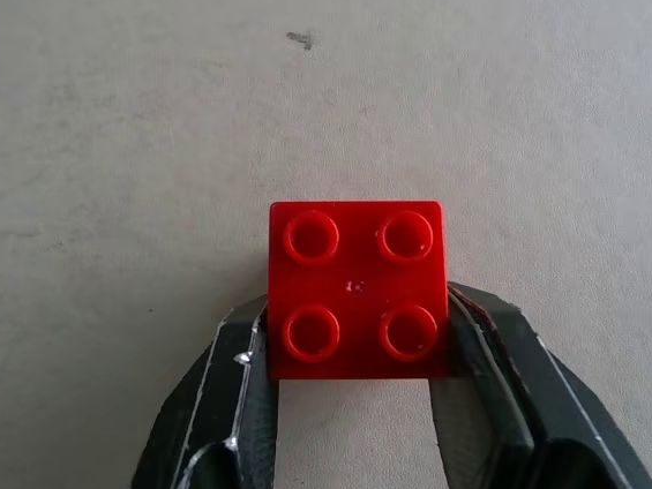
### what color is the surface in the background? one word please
gray

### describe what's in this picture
a black two-fingered gripper is holding a red toy brick with four round studs above a plain gray surface.

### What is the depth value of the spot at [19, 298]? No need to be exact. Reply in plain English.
Looks like 10 centimeters.

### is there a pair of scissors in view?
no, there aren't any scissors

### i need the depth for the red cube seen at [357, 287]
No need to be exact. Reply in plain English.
Its depth is about 8 centimeters.

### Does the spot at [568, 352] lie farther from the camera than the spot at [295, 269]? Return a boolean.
True

